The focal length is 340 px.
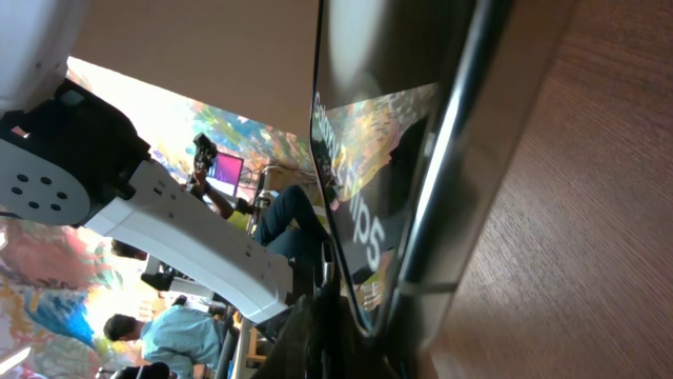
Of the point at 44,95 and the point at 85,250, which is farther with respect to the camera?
the point at 85,250

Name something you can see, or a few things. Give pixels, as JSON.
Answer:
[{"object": "glossy phone", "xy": [442, 137]}]

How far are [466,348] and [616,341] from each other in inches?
5.14

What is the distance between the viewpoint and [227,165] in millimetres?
2396

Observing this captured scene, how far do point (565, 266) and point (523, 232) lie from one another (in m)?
0.047

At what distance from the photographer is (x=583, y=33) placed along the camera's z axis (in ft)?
0.930

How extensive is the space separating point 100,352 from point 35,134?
3727mm

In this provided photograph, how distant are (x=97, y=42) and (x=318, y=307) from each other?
2.731ft

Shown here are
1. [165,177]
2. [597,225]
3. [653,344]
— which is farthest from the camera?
[165,177]

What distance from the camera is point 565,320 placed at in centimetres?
23.6

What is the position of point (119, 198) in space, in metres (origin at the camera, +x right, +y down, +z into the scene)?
(-0.164, 0.008, 0.260)

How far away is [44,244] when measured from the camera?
104.63 inches

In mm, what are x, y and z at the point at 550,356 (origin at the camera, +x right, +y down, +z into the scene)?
(154, 119, 239)

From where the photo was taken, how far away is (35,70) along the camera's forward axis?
207 millimetres

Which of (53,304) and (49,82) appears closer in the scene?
(49,82)

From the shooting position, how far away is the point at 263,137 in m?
2.479

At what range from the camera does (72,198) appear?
242mm

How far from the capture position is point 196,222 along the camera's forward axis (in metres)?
0.309
